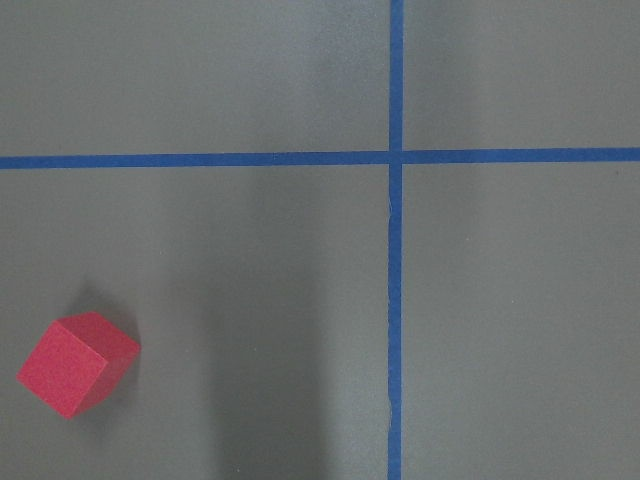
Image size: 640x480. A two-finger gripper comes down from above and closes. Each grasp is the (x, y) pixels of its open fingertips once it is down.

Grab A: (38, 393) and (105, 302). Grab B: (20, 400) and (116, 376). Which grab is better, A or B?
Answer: A

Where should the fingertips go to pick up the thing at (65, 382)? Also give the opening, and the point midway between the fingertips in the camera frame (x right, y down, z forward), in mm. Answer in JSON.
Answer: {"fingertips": [[52, 313], [137, 381]], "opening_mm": 84, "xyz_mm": [-170, 82, 347]}

